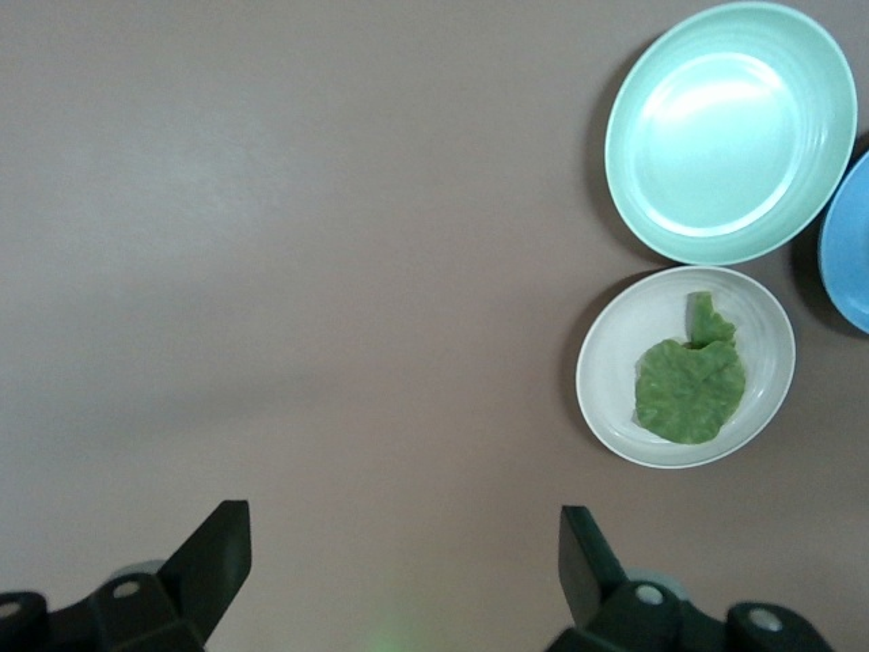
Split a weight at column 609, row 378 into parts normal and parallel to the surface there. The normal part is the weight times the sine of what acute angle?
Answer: 82°
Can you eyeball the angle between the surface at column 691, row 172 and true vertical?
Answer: 89°
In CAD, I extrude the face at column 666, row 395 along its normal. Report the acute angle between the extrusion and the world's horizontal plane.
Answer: 82°
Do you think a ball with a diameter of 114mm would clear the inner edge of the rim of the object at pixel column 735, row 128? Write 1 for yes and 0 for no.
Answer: 1
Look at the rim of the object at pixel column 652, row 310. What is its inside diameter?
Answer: 189mm
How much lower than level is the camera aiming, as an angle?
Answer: 73°
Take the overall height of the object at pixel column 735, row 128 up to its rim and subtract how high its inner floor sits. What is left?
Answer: 21mm
